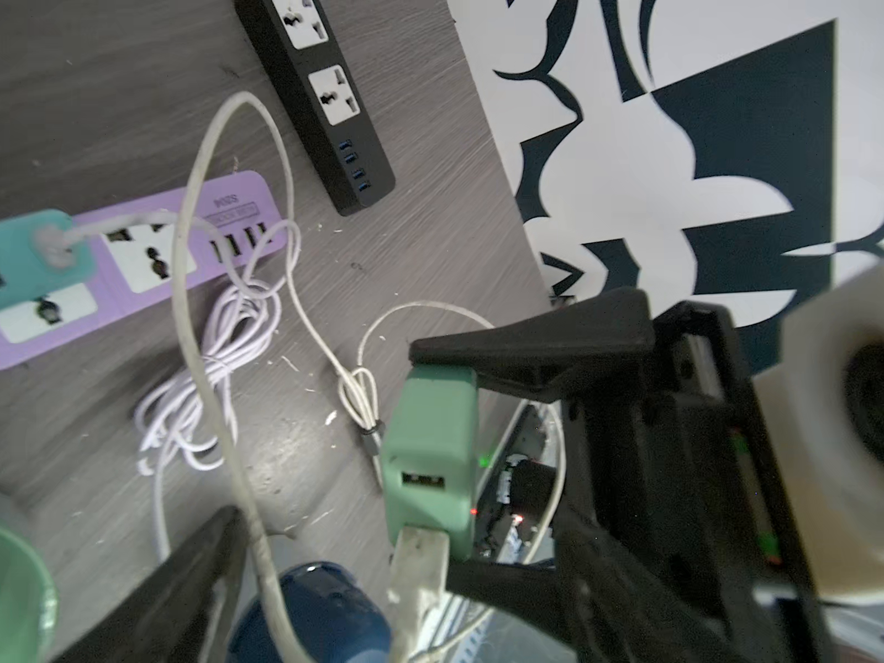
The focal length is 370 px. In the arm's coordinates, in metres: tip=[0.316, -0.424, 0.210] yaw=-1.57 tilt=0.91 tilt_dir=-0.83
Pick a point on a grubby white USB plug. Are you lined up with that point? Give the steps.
Grubby white USB plug: pixel (417, 559)
Spot straight below the gripper: (391, 528)
Error right in the picture ≈ 0.002 m
Error up in the picture ≈ -0.005 m
Picture right, in the arm's axes = (cos(yaw), sin(yaw)) = (cos(-1.57), sin(-1.57)) = (0.001, -1.000)
Picture up, in the arm's axes = (-sin(yaw), cos(yaw)) = (1.000, 0.001)
Move = error right × picture right + error up × picture up = 0.002 × (0.001, -1.000) + (-0.005) × (1.000, 0.001) = (-0.005, -0.002) m
New position = tip + move = (0.316, -0.424) + (-0.005, -0.002) = (0.311, -0.426) m
Length of the move = √((-0.005)² + (-0.002)²) = 0.005 m
Lined up (within 0.02 m)? 0.005 < 0.02, so yes
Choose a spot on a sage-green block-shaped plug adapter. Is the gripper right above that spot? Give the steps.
Sage-green block-shaped plug adapter: pixel (424, 414)
Spot straight below the gripper: (391, 528)
Error right in the picture ≈ 0.008 m
Error up in the picture ≈ 0.026 m
Picture right, in the arm's axes = (cos(yaw), sin(yaw)) = (cos(-1.57), sin(-1.57)) = (0.001, -1.000)
Picture up, in the arm's axes = (-sin(yaw), cos(yaw)) = (1.000, 0.001)
Move = error right × picture right + error up × picture up = 0.008 × (0.001, -1.000) + 0.026 × (1.000, 0.001) = (0.026, -0.008) m
New position = tip + move = (0.316, -0.424) + (0.026, -0.008) = (0.342, -0.432) m
Length of the move = √(0.026² + (-0.008)²) = 0.027 m
Lined up (within 0.02 m)? 0.027 ≥ 0.02, so no
